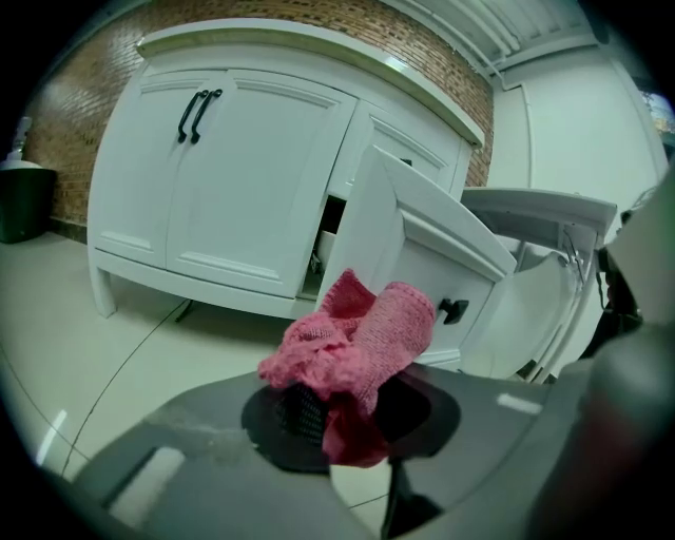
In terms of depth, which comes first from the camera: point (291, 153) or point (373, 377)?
point (373, 377)

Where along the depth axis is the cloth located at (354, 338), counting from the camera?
It's roughly 7.3 cm from the lens.

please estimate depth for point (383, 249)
Around 11.3 cm.

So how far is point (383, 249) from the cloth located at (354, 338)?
Roughly 6.7 cm in a straight line.

